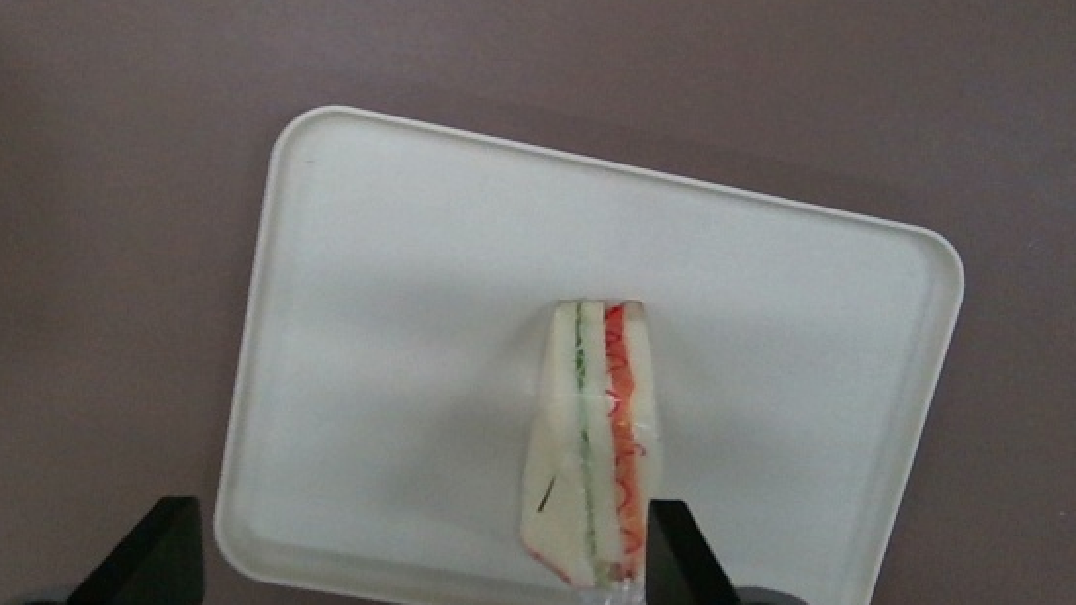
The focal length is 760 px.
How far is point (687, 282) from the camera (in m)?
0.413
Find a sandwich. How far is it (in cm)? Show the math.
Pixel: (595, 443)
Opposite edges: (573, 586), (616, 303)
Size in pixels = sqrt((616 - 573)^2 + (586 - 303)^2) = 286 px
Physical size ≈ 14.4 cm
Depth = focal length * physical size / size in pixels = 760 * 14.4 / 286 = 38.3 cm
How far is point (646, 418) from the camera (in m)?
0.366
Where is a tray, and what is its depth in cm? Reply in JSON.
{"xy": [382, 294], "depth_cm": 40.9}
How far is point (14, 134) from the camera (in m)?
0.389
